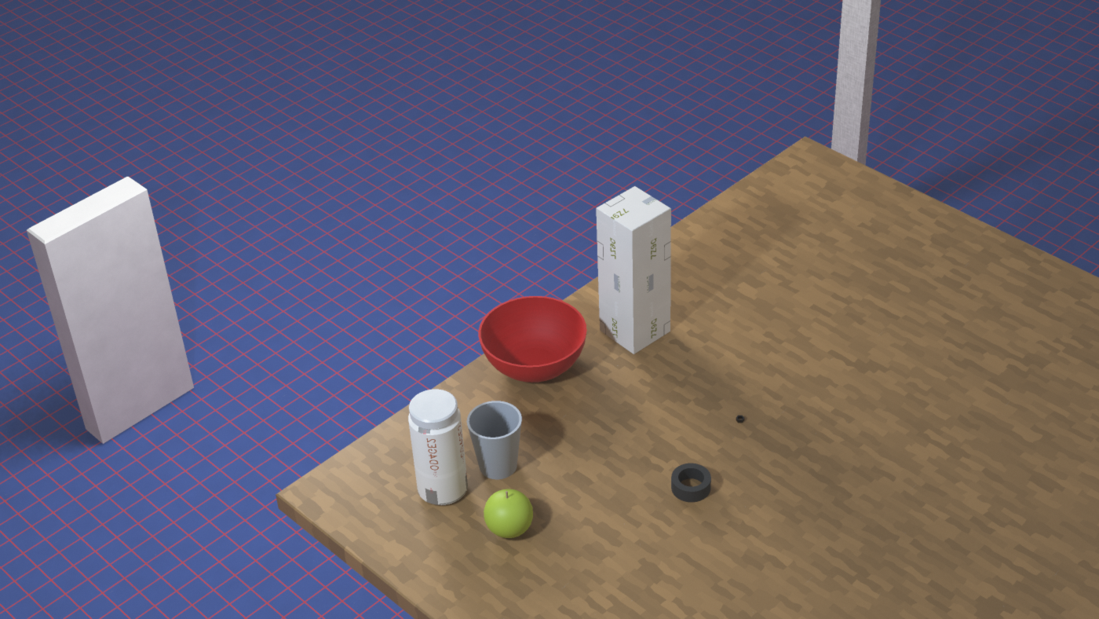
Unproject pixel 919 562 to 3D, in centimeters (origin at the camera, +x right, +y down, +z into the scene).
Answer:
(43.7, 29.9, 204.1)

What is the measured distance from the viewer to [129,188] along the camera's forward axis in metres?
3.37

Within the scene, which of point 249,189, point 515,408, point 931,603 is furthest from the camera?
point 249,189

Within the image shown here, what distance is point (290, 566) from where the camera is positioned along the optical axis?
130.69 inches

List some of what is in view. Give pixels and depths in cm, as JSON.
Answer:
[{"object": "bowl", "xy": [532, 338], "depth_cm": 236.4}, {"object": "jar", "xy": [437, 447], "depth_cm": 207.2}]

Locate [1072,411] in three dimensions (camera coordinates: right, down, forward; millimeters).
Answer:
(673, 131, 2225)

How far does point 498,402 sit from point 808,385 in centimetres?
42.3

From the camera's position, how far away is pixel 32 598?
3.29 metres

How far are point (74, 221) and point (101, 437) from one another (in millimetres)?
520

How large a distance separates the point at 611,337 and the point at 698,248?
0.768ft

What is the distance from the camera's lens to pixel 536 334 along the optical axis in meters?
2.37

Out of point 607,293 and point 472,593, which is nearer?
point 472,593

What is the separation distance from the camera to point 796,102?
14.637 ft

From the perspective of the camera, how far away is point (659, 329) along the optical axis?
2.35 meters

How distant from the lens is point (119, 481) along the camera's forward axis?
351.3cm

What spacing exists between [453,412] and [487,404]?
0.11 metres

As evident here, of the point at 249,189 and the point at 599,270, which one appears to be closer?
the point at 599,270

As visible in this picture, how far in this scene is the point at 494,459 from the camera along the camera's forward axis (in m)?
2.14
